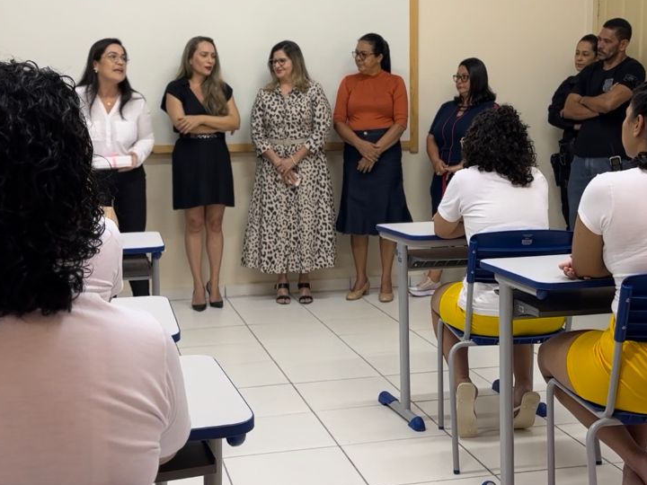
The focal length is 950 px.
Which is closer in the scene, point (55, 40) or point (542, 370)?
point (542, 370)

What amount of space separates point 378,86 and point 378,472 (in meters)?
3.47

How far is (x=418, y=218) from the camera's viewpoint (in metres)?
6.77

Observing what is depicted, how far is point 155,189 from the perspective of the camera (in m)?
6.26

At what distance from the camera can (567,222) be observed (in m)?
6.54

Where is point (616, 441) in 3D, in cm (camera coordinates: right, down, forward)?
(82, 56, 265)

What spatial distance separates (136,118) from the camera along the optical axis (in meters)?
5.46

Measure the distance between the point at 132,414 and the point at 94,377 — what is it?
0.25 feet

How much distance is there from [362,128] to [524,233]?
120 inches

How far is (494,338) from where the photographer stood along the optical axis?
11.0 feet

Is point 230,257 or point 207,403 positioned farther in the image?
point 230,257

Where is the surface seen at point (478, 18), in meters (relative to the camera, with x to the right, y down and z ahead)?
(1.08, -1.57, 6.61)

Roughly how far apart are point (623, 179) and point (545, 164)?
4.37m

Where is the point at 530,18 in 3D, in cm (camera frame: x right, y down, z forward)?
(147, -159, 669)

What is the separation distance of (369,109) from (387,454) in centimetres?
322

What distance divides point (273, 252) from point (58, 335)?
4.96 metres

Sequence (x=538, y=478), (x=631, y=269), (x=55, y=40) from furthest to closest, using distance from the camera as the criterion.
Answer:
(x=55, y=40) → (x=538, y=478) → (x=631, y=269)

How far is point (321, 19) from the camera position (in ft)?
20.8

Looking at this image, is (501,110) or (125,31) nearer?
(501,110)

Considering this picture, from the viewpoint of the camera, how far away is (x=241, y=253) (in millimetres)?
6451

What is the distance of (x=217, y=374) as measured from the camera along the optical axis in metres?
1.98

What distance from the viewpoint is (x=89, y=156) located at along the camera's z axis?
1.33 metres

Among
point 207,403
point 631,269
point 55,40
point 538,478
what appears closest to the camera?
point 207,403
